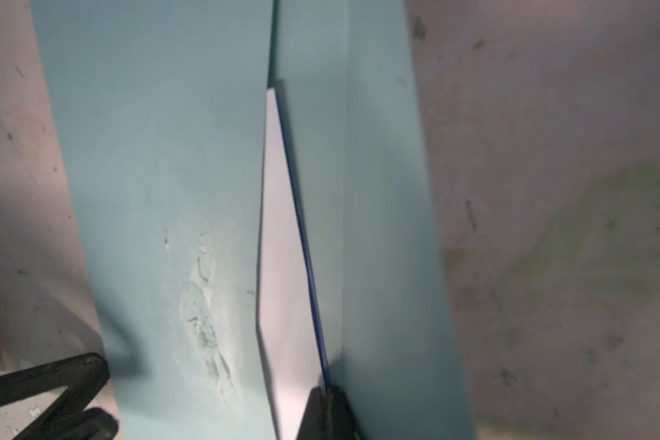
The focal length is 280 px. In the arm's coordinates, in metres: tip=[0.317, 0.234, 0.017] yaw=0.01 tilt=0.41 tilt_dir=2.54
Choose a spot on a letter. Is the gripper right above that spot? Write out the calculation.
Letter: pixel (283, 284)
Going straight down, the gripper lands at: (321, 395)
Error right in the picture ≈ -0.012 m
Error up in the picture ≈ 0.038 m
Picture right, in the arm's axes = (cos(yaw), sin(yaw)) = (cos(0.01), sin(0.01)) = (1.000, 0.010)
Picture up, in the arm's axes = (-sin(yaw), cos(yaw)) = (-0.010, 1.000)
Move = error right × picture right + error up × picture up = -0.012 × (1.000, 0.010) + 0.038 × (-0.010, 1.000) = (-0.012, 0.038) m
New position = tip + move = (0.317, 0.234) + (-0.012, 0.038) = (0.305, 0.272) m
Distance to move = √((-0.012)² + 0.038²) = 0.040 m
Lined up (within 0.02 m)? 0.040 ≥ 0.02, so no
